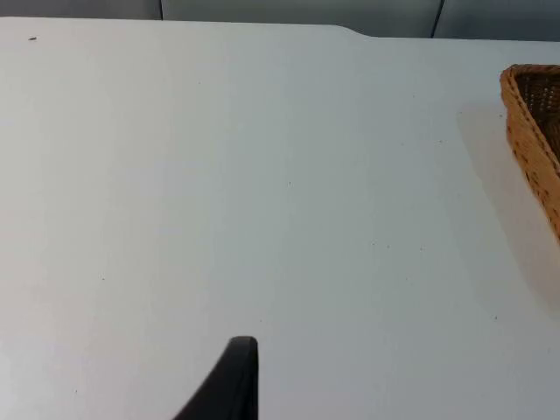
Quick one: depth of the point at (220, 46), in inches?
I'd estimate 28.5 inches.

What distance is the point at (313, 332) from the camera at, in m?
It's 0.445 metres away.

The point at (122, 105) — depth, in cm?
About 62.7 centimetres from the camera.

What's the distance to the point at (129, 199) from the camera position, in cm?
Somewhere near 53.0 centimetres.

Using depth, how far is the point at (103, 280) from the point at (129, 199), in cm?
Just about 9.6 centimetres.

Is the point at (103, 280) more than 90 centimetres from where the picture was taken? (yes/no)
No.

